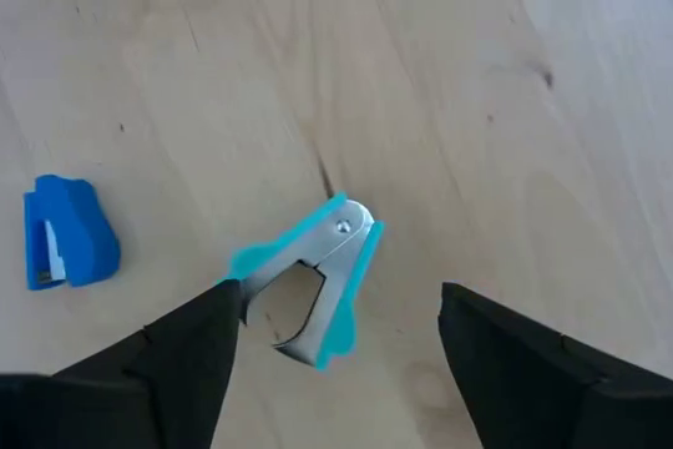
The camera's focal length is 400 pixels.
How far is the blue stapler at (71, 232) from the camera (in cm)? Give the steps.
Actual span ≈ 3.7 cm
Opposite edges: (70, 180), (74, 286)
Span in the image = √((74 − 70)² + (286 − 180)²) = 106 px
Distance = focal length × actual span / span in the image = 400 × 3.7 / 106 = 14.0 cm
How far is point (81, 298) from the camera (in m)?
0.152
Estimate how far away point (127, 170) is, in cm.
15.2
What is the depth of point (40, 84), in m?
0.153
